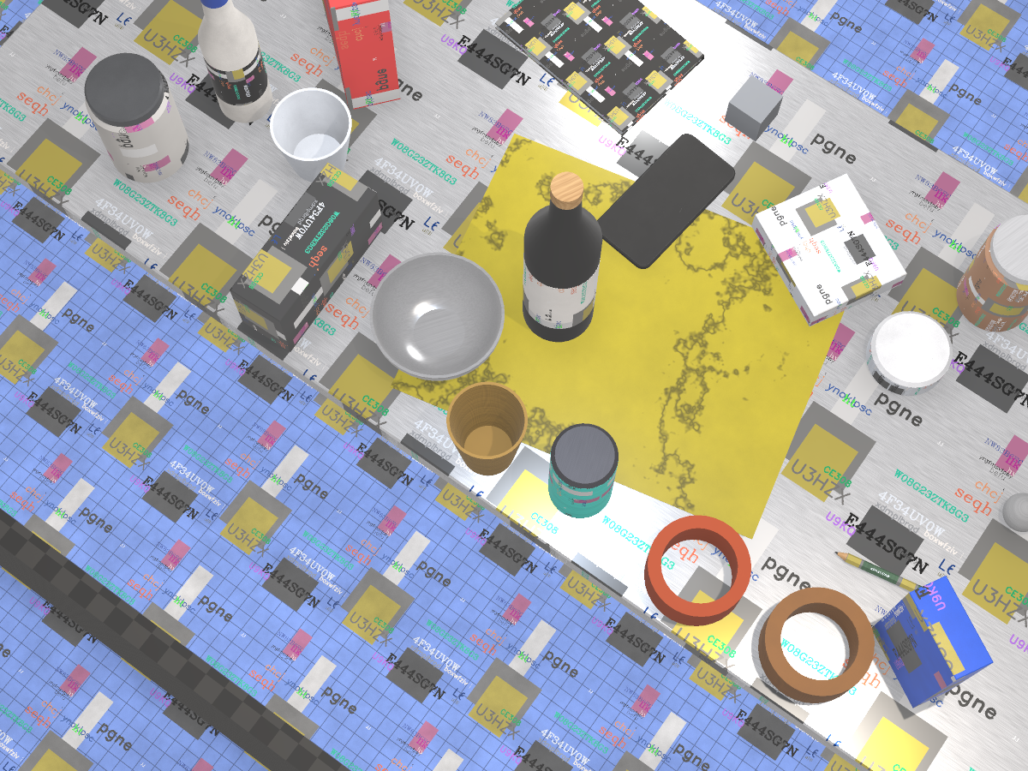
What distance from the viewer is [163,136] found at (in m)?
1.796

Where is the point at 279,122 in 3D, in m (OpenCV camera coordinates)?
(-0.251, -0.282, 1.830)

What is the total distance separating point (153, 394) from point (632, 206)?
3.538ft

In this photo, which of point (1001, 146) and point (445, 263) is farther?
point (1001, 146)

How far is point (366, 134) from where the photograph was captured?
1.895 meters

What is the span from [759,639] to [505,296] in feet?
1.476

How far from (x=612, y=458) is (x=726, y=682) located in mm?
970

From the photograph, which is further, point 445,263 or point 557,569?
point 557,569

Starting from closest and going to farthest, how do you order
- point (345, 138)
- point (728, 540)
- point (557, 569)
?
point (728, 540), point (345, 138), point (557, 569)

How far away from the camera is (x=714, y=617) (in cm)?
168.6

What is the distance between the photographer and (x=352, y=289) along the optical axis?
1.835 meters

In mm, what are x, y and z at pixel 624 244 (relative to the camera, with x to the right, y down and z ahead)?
(120, -152, 1843)

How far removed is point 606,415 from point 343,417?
932mm

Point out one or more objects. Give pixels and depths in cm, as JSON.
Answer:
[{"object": "jar", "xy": [136, 117], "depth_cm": 174.2}, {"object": "box", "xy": [930, 642], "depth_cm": 155.1}]

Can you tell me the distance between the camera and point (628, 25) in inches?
75.92

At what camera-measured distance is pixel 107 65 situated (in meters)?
1.760

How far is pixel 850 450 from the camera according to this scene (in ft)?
5.832

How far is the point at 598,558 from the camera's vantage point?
173.9 cm
